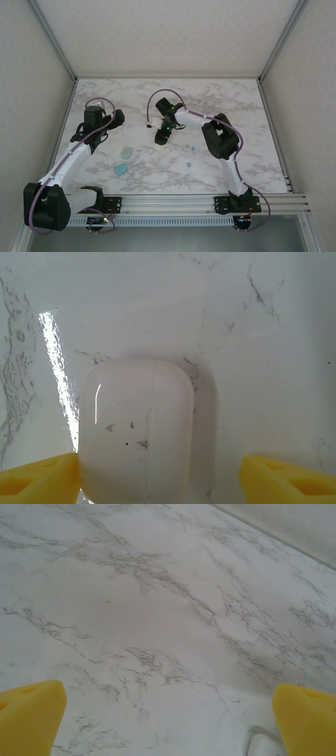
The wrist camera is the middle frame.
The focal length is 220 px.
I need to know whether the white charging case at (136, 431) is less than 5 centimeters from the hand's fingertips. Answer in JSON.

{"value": true}

